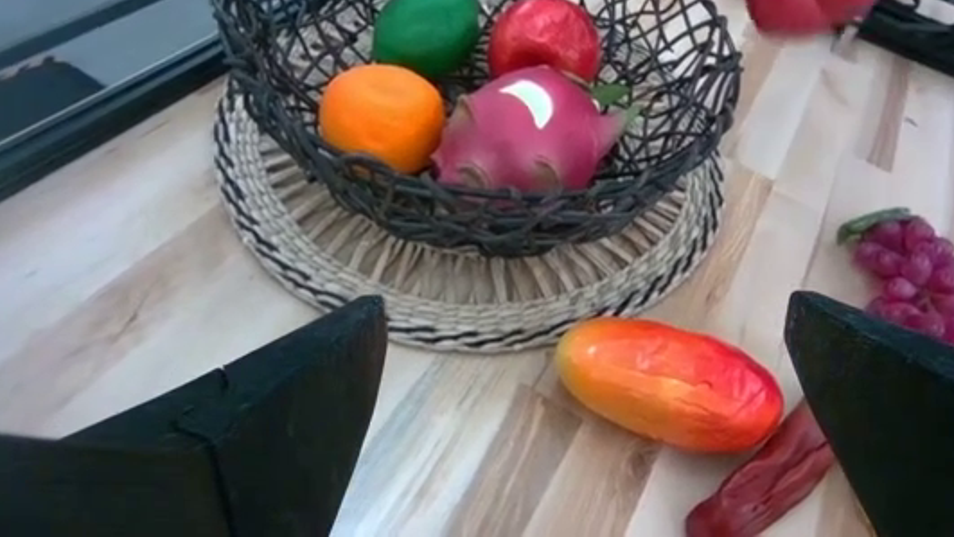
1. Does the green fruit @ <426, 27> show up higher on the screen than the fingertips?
Yes.
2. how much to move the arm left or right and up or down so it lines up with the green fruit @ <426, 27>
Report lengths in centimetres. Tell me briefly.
About 8.8 centimeters to the left and 4.3 centimeters up.
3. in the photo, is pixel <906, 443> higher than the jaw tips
No.
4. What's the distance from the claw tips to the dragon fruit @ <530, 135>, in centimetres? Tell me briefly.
Roughly 21.2 centimeters.
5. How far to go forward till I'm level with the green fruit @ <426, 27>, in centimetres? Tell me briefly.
34.2 centimeters ahead.
